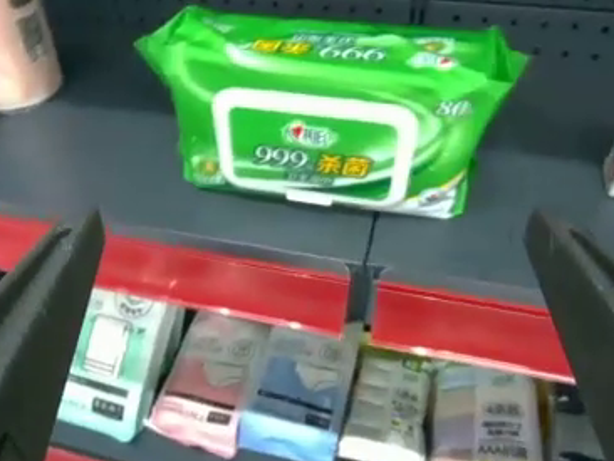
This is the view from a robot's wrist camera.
Question: How long is the green wipes pack at pixel x=334, y=111 in reality?
A. 17.7cm
B. 9.6cm
C. 32.7cm
Answer: A

Question: Looking at the green wipes pack at pixel x=334, y=111, how wide is it?
A. 10.8cm
B. 20.0cm
Answer: A

